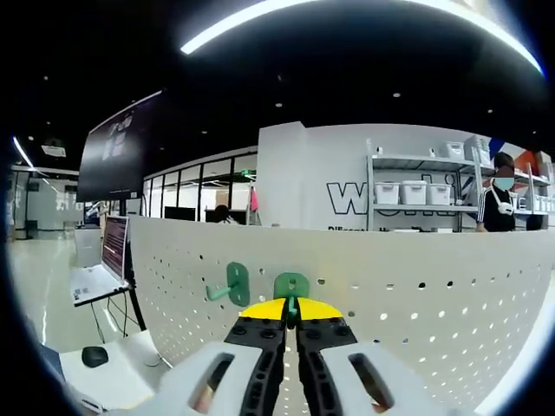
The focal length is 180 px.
<question>Using depth, how far is the spot at pixel 240,152 from the spot at pixel 412,191?</question>
<answer>3.17 m.</answer>
<question>Tell me whether the spot at pixel 304,198 is closer to the camera than the spot at pixel 375,170. (Y/N)</question>
<answer>N.</answer>
<question>From where this photo was taken, how far away is the spot at pixel 240,152?</question>
<answer>3.55 m.</answer>
